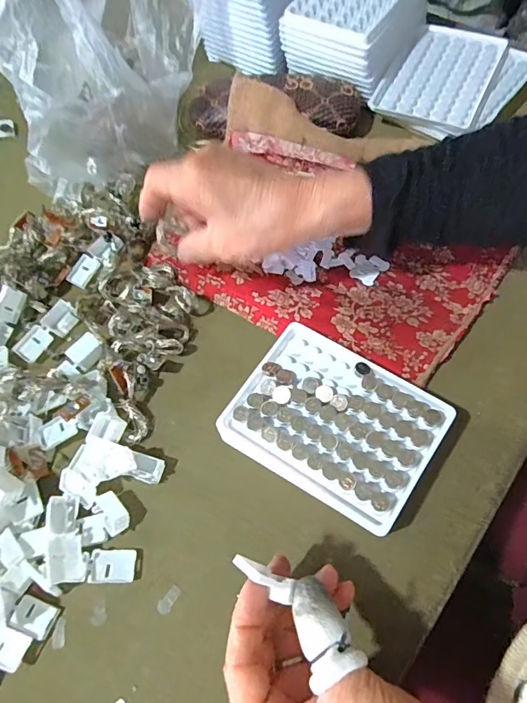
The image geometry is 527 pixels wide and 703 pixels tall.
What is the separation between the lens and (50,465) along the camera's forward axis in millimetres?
330

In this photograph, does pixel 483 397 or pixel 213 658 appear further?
pixel 483 397

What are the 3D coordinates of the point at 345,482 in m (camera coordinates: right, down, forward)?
(0.051, 0.082, 0.259)

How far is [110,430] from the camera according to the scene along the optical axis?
32.2 cm

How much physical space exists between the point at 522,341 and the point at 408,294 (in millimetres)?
94

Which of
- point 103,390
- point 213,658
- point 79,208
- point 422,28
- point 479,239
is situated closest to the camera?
point 213,658

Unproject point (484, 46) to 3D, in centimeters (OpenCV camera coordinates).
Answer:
(21.8, -29.2, 44.2)

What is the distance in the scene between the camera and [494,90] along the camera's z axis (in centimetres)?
42.2

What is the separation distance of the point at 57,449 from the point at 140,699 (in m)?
0.176

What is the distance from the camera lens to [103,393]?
0.342 metres

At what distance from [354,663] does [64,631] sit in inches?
7.55

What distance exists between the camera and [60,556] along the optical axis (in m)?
0.284

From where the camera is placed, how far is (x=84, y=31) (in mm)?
347

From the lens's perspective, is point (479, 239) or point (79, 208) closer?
point (479, 239)

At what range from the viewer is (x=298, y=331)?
1.048ft

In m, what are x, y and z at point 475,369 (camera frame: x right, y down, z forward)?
(0.160, 0.015, 0.315)

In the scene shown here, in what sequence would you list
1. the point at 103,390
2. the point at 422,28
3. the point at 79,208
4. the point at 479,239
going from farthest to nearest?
the point at 422,28 > the point at 79,208 > the point at 103,390 > the point at 479,239

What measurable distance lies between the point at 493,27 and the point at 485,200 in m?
1.569

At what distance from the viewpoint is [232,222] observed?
0.958 feet

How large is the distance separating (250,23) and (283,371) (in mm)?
351

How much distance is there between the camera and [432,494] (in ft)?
0.911

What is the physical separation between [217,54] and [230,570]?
20.00 inches

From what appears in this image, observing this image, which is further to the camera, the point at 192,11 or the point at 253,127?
the point at 192,11
